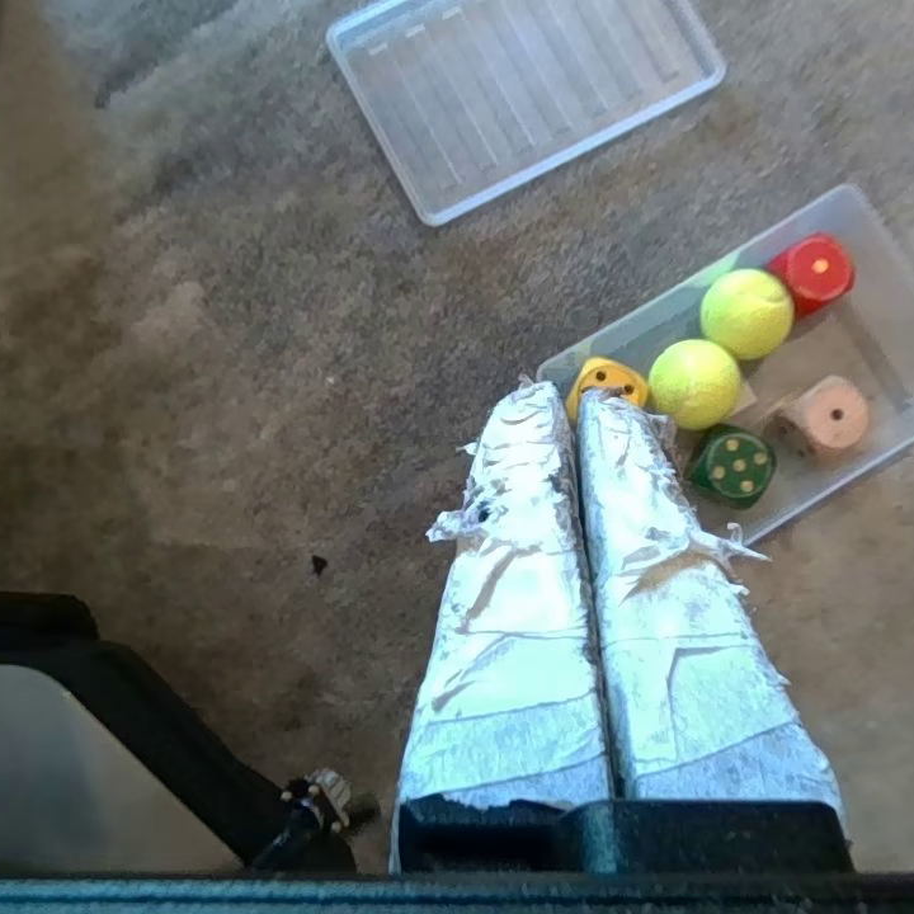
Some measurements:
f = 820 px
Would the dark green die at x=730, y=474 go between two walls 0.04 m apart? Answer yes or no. No.
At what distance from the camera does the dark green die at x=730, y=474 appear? 0.581 m.
